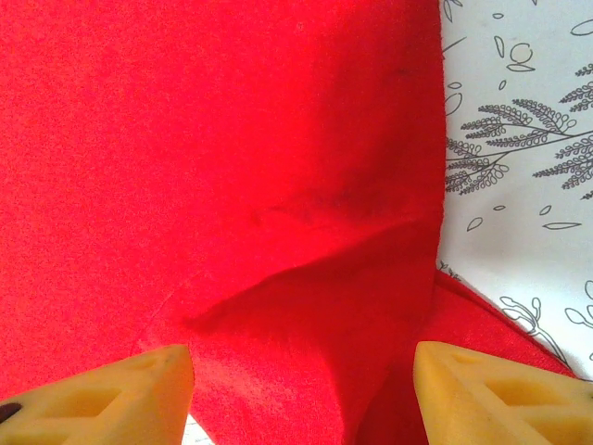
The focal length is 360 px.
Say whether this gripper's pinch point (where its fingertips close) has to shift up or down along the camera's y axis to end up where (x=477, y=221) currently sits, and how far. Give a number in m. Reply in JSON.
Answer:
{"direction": "up", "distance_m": 0.036}

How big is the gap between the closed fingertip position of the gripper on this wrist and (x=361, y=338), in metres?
0.053

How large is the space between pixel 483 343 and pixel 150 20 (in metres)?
0.205

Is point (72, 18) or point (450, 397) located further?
point (72, 18)

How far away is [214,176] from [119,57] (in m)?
0.084

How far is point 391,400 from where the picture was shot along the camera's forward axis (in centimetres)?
13.9

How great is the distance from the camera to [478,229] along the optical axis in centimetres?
12.0

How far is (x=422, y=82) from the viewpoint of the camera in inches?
5.15

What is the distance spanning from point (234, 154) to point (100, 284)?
4.89 inches

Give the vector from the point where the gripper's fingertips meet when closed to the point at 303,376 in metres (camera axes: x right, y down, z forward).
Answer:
(0.001, 0.027, 0.052)

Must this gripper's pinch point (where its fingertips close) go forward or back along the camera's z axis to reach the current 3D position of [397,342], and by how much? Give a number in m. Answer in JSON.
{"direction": "forward", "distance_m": 0.044}

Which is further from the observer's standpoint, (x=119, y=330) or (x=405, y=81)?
(x=119, y=330)

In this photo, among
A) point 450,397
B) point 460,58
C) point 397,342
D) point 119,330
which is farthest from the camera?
point 119,330

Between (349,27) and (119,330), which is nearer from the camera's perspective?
(349,27)

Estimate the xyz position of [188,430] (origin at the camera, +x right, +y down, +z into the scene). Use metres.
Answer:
(-0.061, 0.114, 0.197)

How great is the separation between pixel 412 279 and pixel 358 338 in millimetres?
31

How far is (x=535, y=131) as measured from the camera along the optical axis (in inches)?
4.30

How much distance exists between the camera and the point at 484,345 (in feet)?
0.410

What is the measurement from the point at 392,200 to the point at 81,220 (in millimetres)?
187

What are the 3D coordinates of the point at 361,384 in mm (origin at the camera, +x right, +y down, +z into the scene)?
(24, 62, 139)

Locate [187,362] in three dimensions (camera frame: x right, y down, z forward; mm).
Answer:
(-28, 35, 91)

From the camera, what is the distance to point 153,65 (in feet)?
0.600

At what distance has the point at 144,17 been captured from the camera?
0.585 ft

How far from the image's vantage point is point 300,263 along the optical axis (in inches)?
6.30

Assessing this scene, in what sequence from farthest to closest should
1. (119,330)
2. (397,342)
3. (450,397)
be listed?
(119,330), (397,342), (450,397)

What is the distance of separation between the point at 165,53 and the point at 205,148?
51 mm

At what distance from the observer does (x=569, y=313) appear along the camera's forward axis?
0.361ft
